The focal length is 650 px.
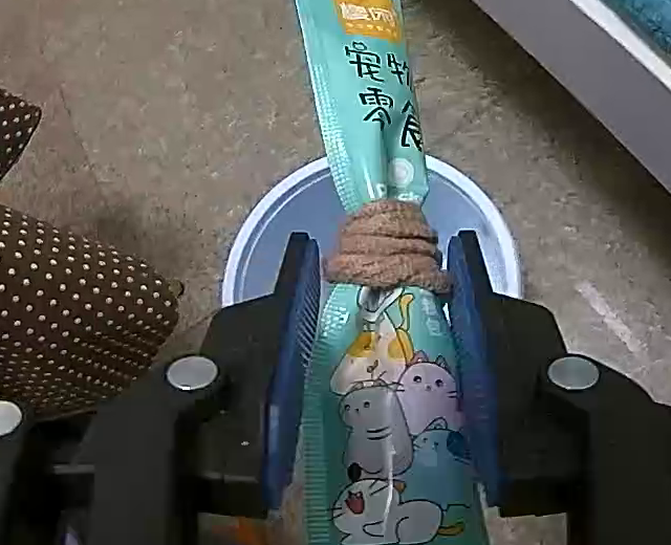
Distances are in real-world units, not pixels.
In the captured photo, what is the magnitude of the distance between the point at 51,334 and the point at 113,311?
0.051 meters

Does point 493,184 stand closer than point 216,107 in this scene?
Yes

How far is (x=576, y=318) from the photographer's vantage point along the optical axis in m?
0.708

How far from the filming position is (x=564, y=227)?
0.733 metres

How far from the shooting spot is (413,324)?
0.357 ft

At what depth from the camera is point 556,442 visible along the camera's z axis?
7.6 centimetres

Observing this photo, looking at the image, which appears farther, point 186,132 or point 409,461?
point 186,132

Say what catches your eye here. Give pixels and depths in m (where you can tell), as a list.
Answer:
- teal snack pouch (391,451): 0.101 m
- brown cord (383,248)

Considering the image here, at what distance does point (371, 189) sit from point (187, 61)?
3.033 ft

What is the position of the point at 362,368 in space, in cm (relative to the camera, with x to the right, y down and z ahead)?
(0.4, 1.6, 10.7)

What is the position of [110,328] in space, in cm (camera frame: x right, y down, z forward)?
(-15.1, 4.4, 42.3)

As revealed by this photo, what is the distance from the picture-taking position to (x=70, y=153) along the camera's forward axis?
982mm

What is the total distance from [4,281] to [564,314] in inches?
22.91

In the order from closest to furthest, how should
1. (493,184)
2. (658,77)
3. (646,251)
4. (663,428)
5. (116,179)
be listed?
1. (663,428)
2. (658,77)
3. (646,251)
4. (493,184)
5. (116,179)

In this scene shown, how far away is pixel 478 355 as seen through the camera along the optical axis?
9.0 cm

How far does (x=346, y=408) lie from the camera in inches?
4.14

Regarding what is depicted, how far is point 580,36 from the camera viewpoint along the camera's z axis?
39.8 centimetres

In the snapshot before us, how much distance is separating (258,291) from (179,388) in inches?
19.82
